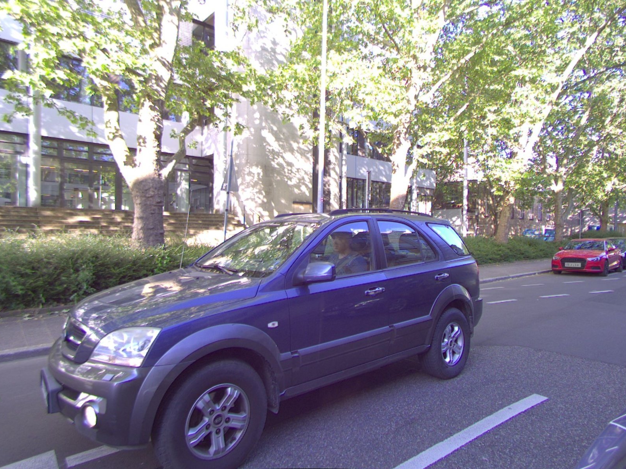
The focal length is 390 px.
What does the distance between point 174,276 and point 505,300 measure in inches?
315

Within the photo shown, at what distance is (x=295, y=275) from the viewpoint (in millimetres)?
4590

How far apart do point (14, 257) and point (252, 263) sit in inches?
236

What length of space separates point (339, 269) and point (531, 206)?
6425 cm

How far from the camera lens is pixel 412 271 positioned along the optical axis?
3.67m

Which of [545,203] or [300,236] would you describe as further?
[545,203]

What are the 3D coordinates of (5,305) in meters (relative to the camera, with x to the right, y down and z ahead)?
(-5.13, 1.13, 6.44)

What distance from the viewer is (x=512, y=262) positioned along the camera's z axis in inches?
729

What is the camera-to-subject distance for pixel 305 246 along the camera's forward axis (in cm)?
308

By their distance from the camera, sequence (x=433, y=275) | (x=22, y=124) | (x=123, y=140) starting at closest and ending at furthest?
1. (x=433, y=275)
2. (x=123, y=140)
3. (x=22, y=124)

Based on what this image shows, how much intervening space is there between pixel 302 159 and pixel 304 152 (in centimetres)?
42

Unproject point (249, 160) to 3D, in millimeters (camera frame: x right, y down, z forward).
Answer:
(-3129, -3480, 18979)

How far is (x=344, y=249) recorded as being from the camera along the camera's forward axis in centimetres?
373

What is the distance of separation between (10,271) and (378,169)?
27.9m

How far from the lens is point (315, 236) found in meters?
3.14

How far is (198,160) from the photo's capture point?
27001 mm

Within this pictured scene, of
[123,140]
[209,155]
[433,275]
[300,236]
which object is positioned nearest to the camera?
[300,236]

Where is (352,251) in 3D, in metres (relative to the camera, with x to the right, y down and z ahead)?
(0.38, 0.16, 3.78)

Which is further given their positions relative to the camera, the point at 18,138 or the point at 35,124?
the point at 18,138

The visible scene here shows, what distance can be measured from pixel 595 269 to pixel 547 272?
157 cm

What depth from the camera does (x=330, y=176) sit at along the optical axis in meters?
21.9

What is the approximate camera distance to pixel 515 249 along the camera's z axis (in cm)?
1918

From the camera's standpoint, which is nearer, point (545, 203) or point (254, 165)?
point (254, 165)
